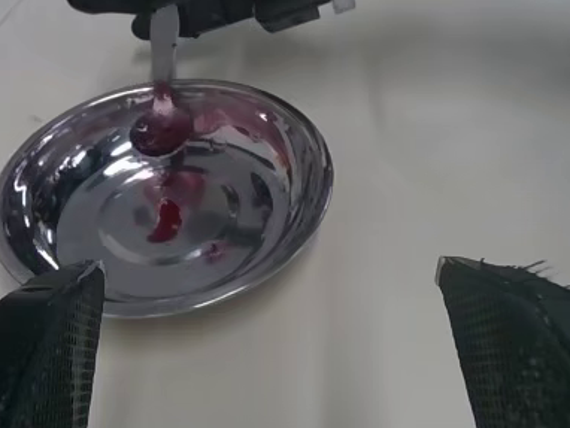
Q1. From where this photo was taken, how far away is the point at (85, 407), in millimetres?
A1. 87

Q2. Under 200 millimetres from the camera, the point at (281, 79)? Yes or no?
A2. no

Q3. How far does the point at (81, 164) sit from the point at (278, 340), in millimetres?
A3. 128

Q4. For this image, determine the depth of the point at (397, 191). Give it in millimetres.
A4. 266

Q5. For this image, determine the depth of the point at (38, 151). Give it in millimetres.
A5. 258

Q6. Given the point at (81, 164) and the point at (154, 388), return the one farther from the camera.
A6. point at (81, 164)

